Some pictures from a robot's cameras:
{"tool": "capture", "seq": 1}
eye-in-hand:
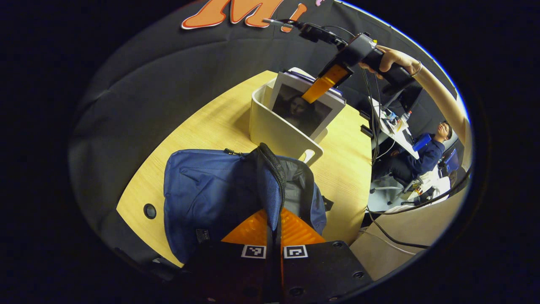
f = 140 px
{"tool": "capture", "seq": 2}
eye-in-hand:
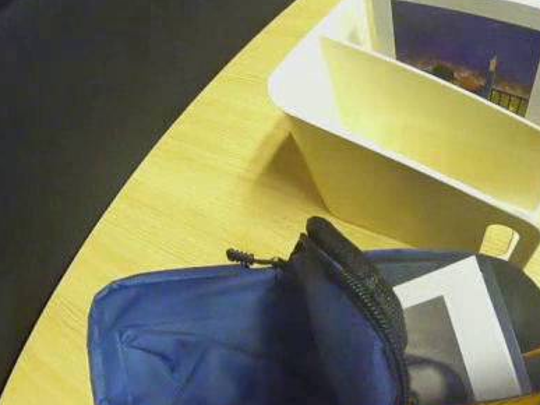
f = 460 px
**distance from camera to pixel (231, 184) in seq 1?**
Pixel (231, 184) in seq 1 sits about 30.0 cm away.

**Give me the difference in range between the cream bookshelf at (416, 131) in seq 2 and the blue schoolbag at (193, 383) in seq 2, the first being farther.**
My estimate is 6.8 cm.

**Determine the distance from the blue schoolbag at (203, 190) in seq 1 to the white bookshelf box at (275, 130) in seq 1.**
The distance is about 24.1 cm.

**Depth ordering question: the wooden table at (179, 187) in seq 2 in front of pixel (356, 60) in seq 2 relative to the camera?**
No.

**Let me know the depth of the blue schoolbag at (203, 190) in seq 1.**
27.0 cm, roughly.

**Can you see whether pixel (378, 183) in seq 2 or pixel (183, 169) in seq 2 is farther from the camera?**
Pixel (183, 169) in seq 2 lies farther out.

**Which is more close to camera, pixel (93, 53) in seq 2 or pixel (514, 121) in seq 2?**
Pixel (514, 121) in seq 2 is nearer.

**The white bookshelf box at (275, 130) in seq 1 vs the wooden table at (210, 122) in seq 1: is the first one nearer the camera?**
Yes.

